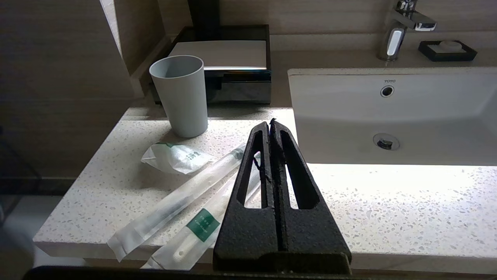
the green label at (202,224) width (real): 2.7cm
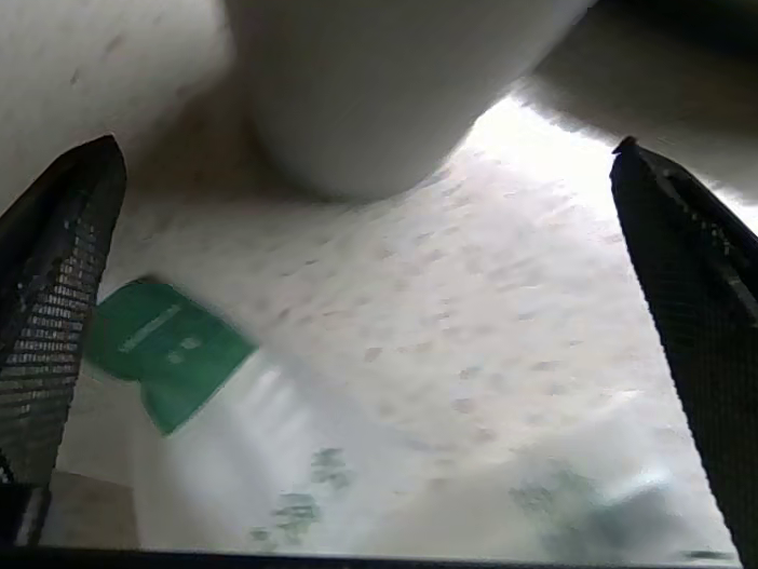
the green accent at (160,341) width (real): 2.8cm
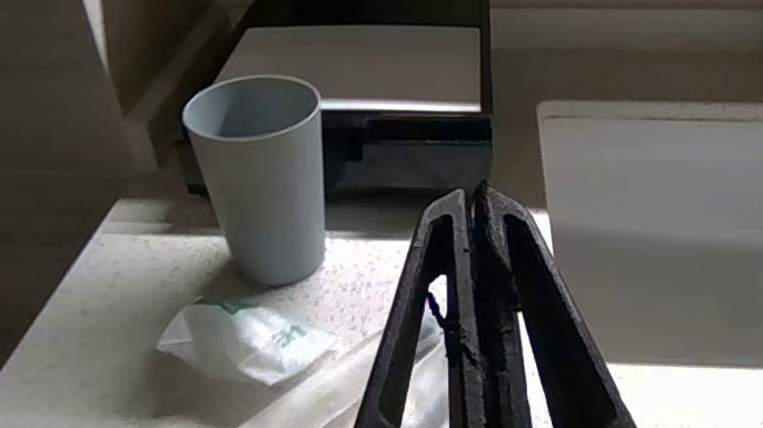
the pale grey cup at (251,116) width (real): 6.5cm
